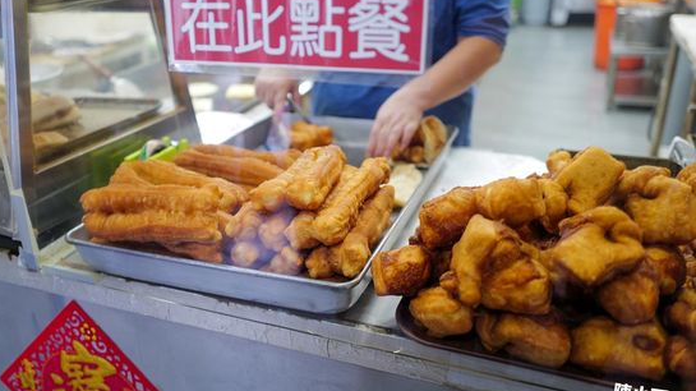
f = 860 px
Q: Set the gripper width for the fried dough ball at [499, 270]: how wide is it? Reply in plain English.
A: Approximately 8.7 centimeters.
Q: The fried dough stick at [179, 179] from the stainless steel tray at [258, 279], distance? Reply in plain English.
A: 21.1 centimeters or so.
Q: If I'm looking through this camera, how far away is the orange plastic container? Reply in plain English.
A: It's 479.7 centimeters away.
